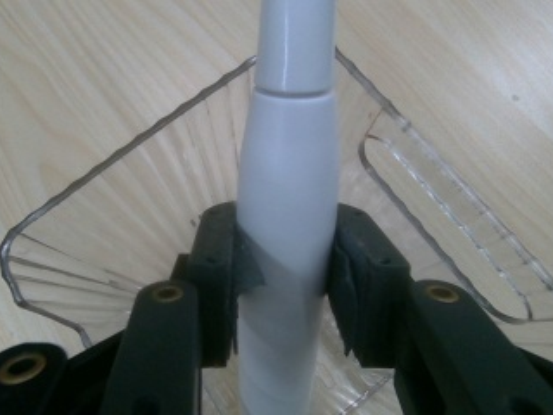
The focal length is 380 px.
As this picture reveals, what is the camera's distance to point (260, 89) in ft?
0.25

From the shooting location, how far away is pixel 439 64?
233mm

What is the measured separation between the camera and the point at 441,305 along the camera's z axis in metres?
0.07

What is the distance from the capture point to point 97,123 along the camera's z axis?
205 millimetres

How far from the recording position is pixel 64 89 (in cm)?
21.0

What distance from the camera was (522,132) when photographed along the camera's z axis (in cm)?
22.5

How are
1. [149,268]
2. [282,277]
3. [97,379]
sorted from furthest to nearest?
1. [149,268]
2. [282,277]
3. [97,379]

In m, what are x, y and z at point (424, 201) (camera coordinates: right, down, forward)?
(0.078, -0.003, 0.207)

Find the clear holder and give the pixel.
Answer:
(95, 225)

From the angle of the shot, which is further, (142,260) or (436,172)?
(436,172)

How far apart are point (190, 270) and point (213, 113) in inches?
6.14

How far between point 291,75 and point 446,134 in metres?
0.17

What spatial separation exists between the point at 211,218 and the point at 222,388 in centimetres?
11.2

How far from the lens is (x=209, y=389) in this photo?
17.0 cm

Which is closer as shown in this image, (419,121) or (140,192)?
(140,192)

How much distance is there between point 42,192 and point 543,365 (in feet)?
0.70

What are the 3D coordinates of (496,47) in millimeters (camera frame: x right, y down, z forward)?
(134, -98, 240)

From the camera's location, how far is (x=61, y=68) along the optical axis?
8.40 inches
